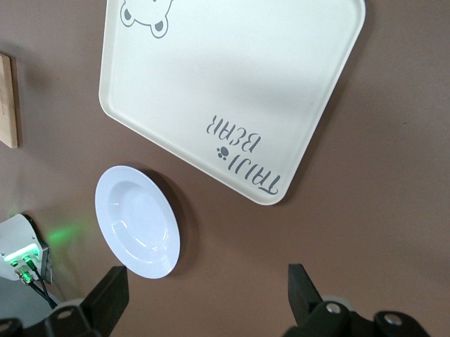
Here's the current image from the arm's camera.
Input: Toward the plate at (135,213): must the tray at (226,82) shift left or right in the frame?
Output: left
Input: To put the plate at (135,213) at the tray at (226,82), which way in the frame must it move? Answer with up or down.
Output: up
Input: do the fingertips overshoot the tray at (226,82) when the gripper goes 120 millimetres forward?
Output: no
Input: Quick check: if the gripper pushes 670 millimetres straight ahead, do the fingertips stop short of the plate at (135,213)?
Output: no
